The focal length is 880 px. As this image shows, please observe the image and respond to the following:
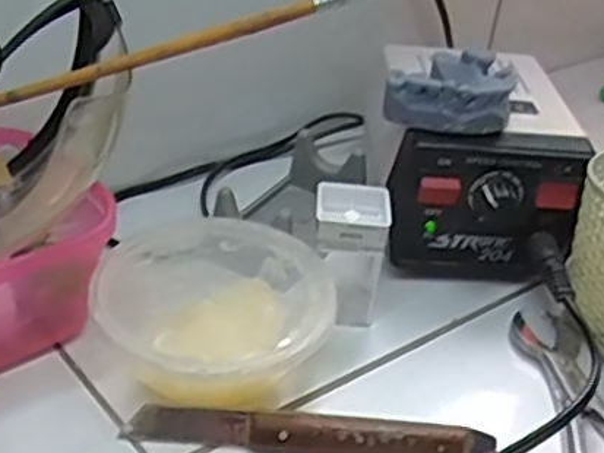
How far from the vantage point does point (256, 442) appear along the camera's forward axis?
1.165 feet

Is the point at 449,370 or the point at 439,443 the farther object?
the point at 449,370

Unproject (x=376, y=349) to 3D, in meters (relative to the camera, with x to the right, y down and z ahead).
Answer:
(0.036, 0.060, 0.423)

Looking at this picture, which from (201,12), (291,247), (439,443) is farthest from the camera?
(201,12)

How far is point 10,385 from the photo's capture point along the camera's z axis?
381 millimetres

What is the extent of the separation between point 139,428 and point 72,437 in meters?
0.028

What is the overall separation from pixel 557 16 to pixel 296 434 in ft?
1.959

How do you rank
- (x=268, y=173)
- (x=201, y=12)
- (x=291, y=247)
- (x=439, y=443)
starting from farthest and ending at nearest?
1. (x=201, y=12)
2. (x=268, y=173)
3. (x=291, y=247)
4. (x=439, y=443)

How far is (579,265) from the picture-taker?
42.5 cm

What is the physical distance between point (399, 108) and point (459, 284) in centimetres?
9.9

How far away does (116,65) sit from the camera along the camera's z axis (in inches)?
14.21

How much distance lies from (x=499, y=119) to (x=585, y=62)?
43.1 cm

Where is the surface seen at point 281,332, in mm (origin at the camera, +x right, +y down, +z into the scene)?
(-9, 47, 387)

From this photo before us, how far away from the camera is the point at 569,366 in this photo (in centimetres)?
41.4

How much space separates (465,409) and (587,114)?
1.119 feet

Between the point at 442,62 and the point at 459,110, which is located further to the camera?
the point at 442,62

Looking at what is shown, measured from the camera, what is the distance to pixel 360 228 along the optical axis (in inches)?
15.75

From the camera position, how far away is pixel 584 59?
819 mm

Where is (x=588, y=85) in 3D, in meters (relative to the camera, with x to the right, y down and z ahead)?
(0.268, -0.132, 0.816)

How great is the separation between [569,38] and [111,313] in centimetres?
60.3

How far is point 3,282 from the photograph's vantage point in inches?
14.39

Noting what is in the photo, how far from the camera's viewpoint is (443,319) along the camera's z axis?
17.38 inches

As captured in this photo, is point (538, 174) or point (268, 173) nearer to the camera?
point (538, 174)
